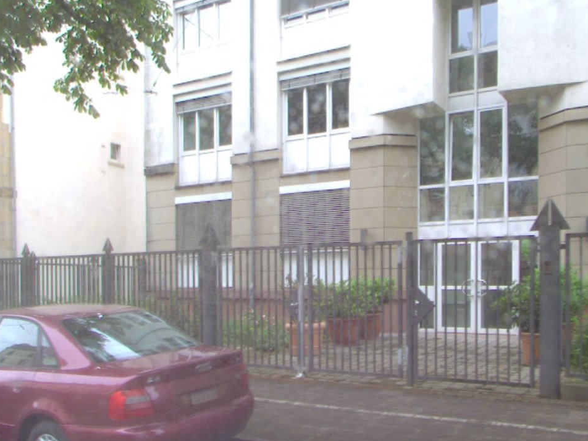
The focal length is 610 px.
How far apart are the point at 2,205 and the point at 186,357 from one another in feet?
69.5

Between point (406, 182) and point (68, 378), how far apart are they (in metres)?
11.6

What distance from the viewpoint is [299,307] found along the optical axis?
9159 millimetres

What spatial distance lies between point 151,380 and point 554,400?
5052 millimetres

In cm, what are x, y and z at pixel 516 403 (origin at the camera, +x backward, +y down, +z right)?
(-697, 210, 266)

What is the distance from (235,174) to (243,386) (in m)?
12.7

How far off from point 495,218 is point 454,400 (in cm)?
768

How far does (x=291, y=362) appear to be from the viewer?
1054 cm

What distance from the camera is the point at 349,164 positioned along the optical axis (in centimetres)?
1581

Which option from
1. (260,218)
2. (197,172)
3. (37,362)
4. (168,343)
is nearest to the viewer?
(37,362)

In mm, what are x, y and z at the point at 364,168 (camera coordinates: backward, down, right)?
(-15321, -1240, 1774)

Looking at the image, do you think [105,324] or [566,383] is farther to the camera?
[566,383]

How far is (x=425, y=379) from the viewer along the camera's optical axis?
26.3 feet

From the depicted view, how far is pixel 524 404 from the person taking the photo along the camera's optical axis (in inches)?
272

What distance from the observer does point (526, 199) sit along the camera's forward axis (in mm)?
16511

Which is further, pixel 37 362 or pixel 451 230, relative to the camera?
pixel 451 230

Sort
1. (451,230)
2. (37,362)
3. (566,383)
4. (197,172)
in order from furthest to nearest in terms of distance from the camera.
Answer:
(197,172), (451,230), (566,383), (37,362)

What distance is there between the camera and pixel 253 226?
1686 cm

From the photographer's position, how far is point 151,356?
4716 millimetres

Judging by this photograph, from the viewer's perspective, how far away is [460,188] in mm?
15161

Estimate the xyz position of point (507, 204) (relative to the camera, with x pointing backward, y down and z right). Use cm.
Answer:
(-1390, -36, 492)

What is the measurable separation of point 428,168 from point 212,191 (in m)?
6.30

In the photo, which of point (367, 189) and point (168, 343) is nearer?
point (168, 343)
